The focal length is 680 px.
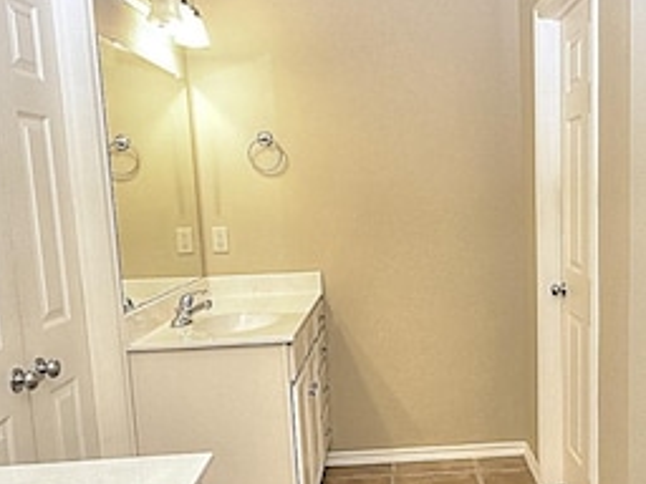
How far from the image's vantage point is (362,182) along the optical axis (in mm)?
3278

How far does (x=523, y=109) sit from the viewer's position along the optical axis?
3.08 metres

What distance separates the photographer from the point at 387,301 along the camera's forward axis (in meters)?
3.30

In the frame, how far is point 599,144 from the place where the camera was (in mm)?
1896

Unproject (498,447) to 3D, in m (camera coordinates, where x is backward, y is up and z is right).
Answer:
(-3.29, -1.05, 0.91)

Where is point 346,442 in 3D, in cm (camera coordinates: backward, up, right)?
(-339, -102, 14)

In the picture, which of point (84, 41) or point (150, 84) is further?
point (150, 84)

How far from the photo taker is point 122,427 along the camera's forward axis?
94.4 inches

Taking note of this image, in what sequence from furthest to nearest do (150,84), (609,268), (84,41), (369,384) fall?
(369,384)
(150,84)
(84,41)
(609,268)

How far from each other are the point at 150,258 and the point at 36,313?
0.73 meters

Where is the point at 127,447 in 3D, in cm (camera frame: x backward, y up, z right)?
(-242, -71, -64)

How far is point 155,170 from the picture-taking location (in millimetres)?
2821

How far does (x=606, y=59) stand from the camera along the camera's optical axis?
71.5 inches

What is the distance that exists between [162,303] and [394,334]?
3.69 ft

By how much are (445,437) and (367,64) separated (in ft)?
6.13

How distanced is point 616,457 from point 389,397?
1.61 m

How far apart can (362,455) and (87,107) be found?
80.8 inches

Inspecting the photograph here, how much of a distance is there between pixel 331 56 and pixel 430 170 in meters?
0.70

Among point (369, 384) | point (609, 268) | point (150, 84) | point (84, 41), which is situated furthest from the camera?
point (369, 384)

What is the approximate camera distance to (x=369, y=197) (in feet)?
10.8

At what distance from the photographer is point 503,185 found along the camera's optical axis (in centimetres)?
321

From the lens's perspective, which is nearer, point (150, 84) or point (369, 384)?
point (150, 84)

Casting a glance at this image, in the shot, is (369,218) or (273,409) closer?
(273,409)
